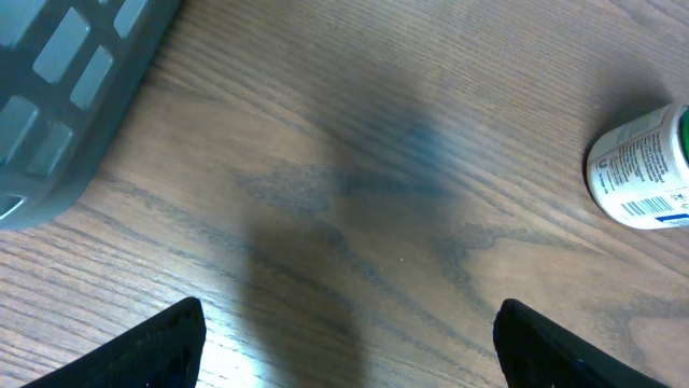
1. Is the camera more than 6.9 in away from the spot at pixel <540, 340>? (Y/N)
N
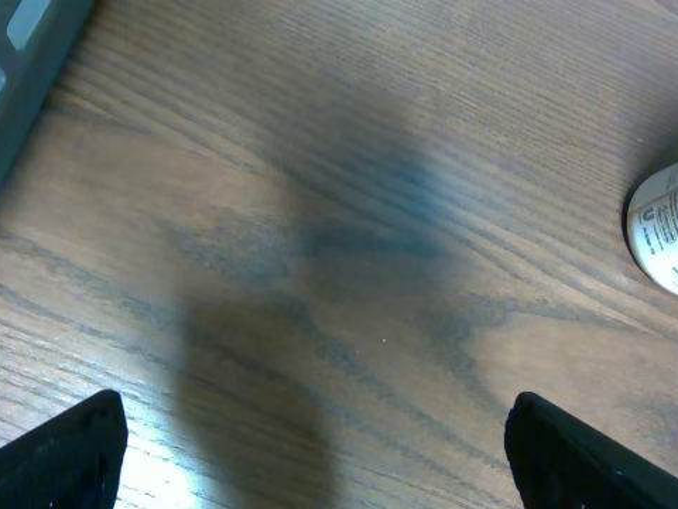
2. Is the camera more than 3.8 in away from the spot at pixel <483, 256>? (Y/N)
Y
